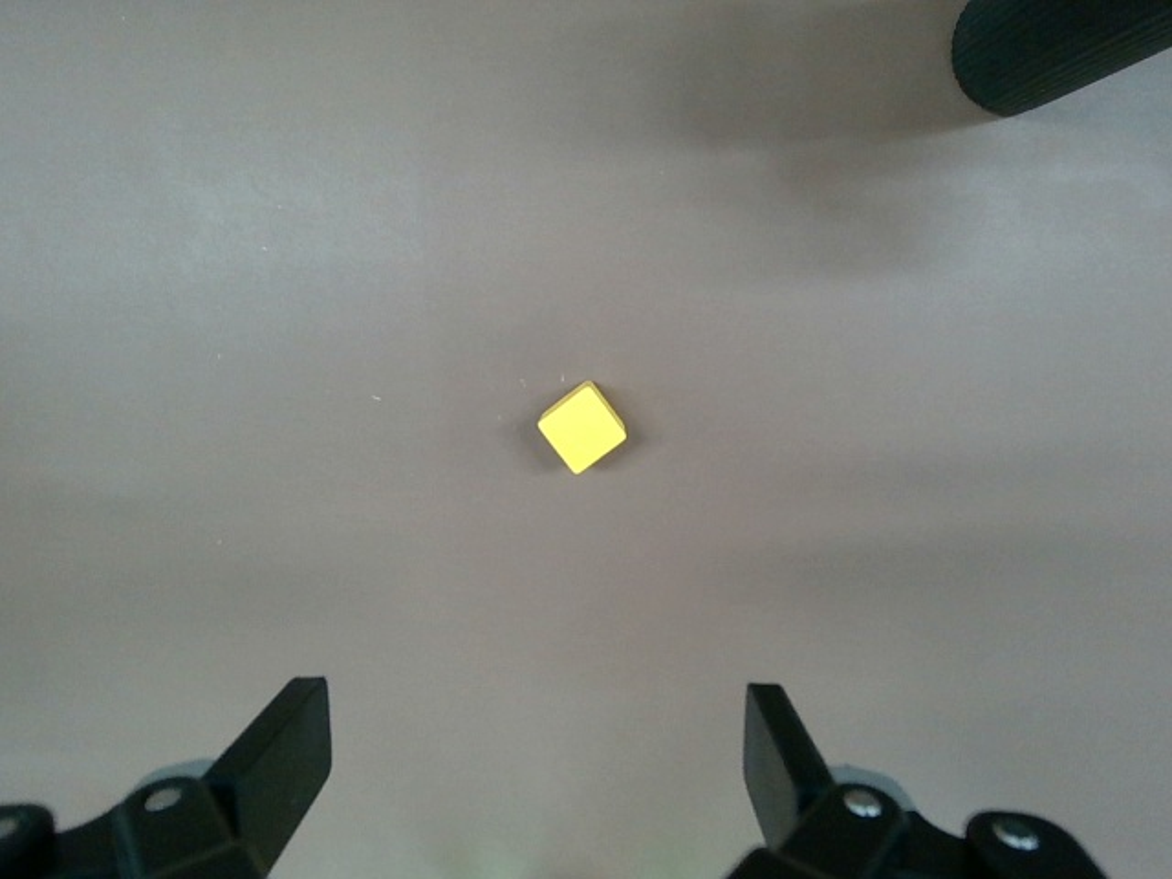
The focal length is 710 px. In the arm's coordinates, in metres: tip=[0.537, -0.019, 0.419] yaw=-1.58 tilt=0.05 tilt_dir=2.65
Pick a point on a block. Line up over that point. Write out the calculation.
Block: at (579, 425)
Where the gripper would land: (582, 442)
Offset right in the image ≈ -0.002 m
Offset up in the image ≈ 0.013 m
Image right, in the arm's axes = (cos(yaw), sin(yaw)) = (cos(-1.58), sin(-1.58)) = (-0.009, -1.000)
Image up, in the arm's axes = (-sin(yaw), cos(yaw)) = (1.000, -0.009)
Move = offset right × image right + offset up × image up = -0.002 × (-0.009, -1.000) + 0.013 × (1.000, -0.009) = (0.013, 0.002) m
Goal = tip + move = (0.537, -0.019) + (0.013, 0.002) = (0.550, -0.017) m
Distance to move = √(0.013² + 0.002²) = 0.013 m
Lined up to begin with (within 0.02 m)? 0.013 < 0.02, so yes
